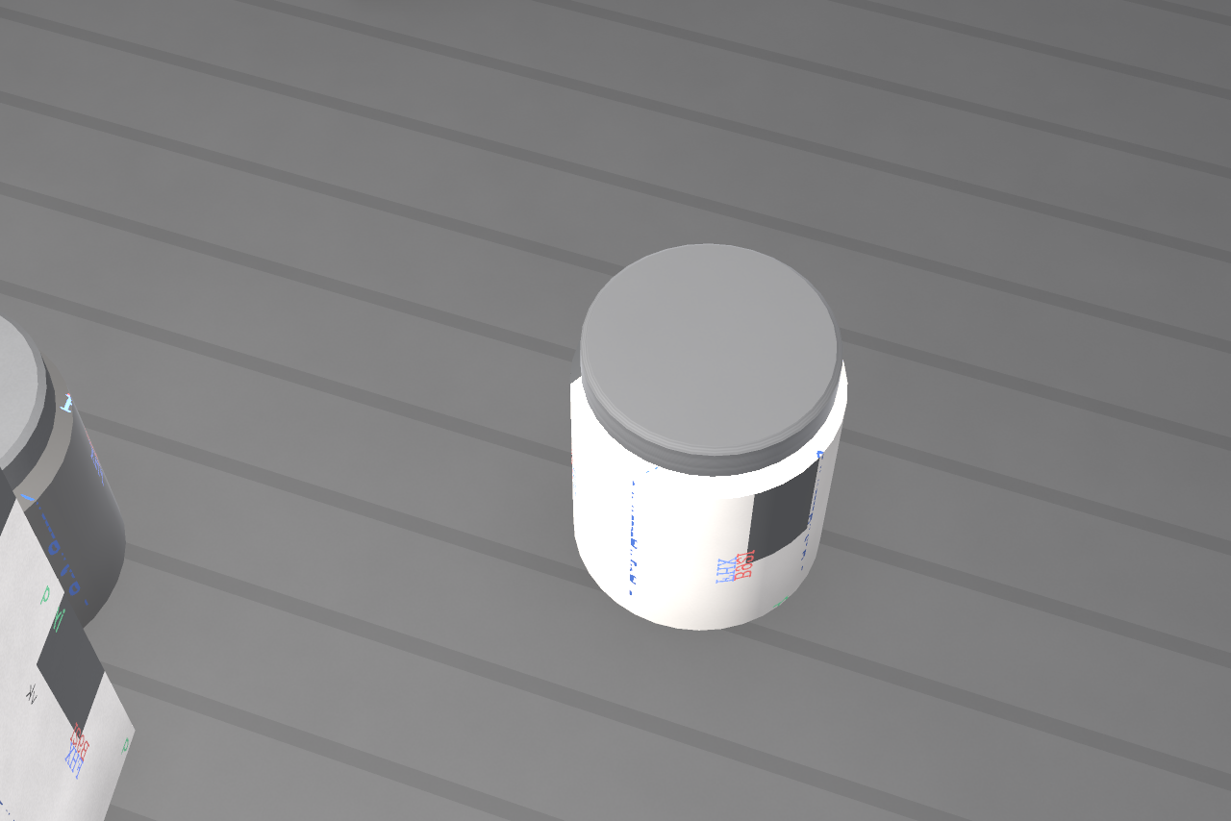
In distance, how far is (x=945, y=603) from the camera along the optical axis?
60.3 cm

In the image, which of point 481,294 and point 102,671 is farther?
point 481,294

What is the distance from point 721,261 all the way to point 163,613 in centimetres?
21.9

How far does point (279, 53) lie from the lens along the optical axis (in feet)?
2.442

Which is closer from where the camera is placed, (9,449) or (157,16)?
(9,449)

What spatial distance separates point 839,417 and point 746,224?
0.174 meters

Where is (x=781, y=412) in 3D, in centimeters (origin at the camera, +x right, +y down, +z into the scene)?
(4.7, 0.1, 51.6)

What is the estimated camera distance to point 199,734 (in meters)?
0.575

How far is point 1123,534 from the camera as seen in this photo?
2.029 feet

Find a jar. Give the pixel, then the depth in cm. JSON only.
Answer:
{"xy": [704, 434], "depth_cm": 51.2}

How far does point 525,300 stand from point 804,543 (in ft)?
0.524

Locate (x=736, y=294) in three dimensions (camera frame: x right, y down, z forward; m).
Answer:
(0.036, -0.034, 0.540)

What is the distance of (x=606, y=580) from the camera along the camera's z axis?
1.937ft

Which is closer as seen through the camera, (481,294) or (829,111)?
(481,294)

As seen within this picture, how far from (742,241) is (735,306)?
0.157 metres

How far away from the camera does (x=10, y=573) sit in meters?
0.462

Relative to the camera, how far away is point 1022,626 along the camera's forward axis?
599 mm

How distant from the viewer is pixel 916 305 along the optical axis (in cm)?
67.3
